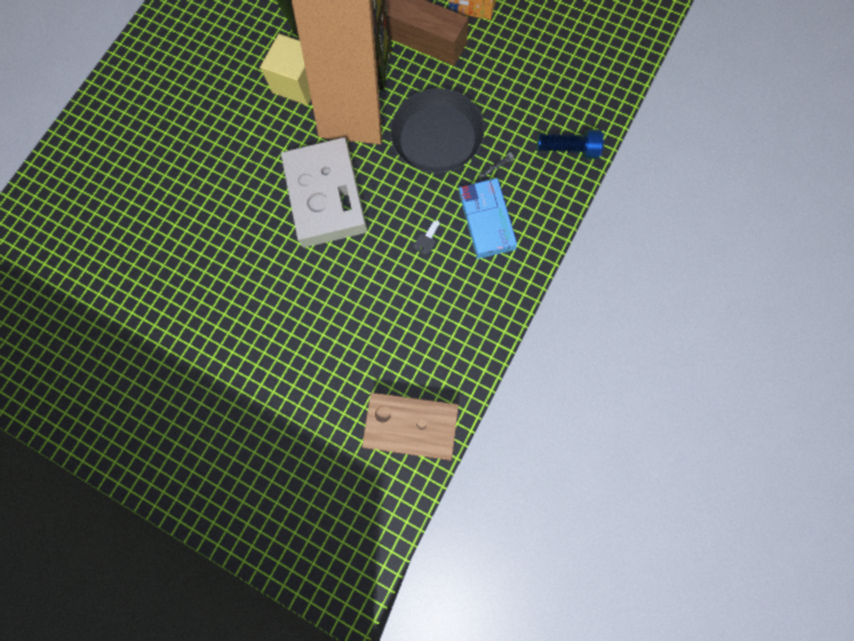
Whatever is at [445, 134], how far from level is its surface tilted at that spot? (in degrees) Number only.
0
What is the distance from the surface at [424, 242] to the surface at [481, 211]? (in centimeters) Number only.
6.8
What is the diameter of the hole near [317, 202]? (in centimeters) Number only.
2.3
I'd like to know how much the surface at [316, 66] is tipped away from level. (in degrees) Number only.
71
